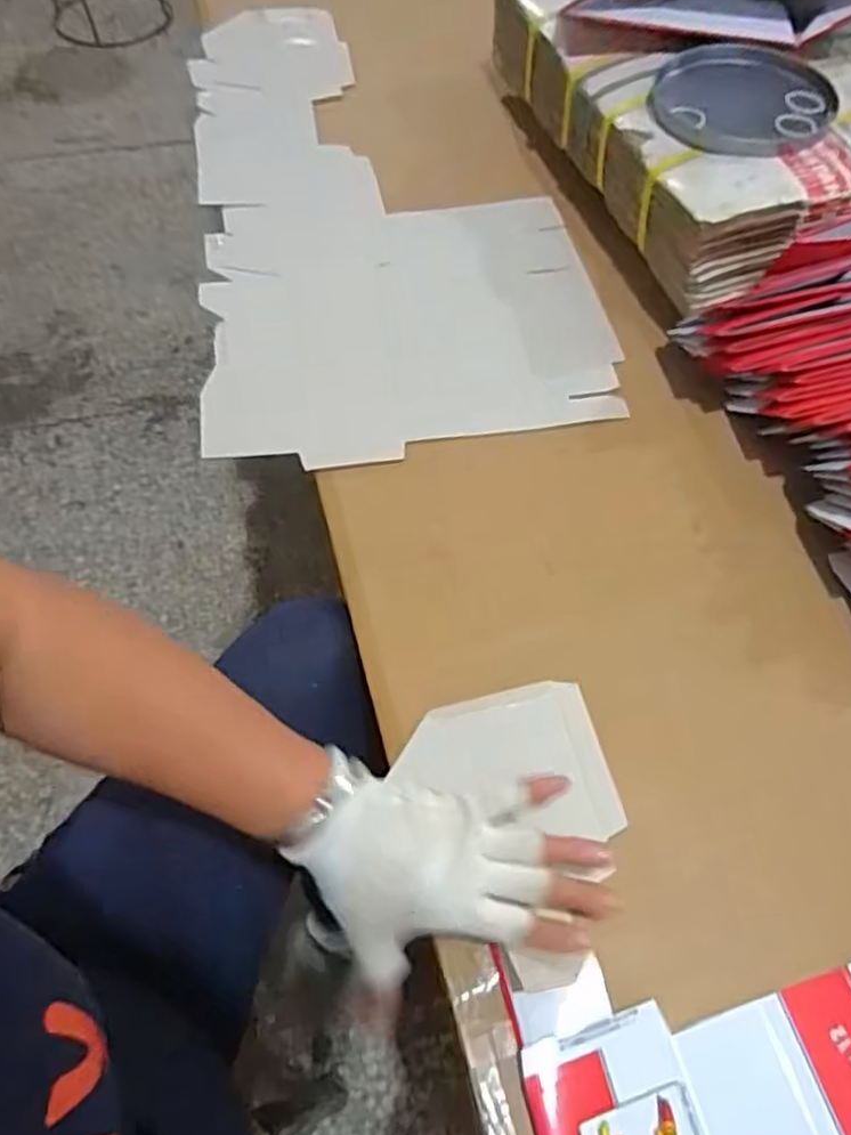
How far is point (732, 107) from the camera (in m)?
0.69
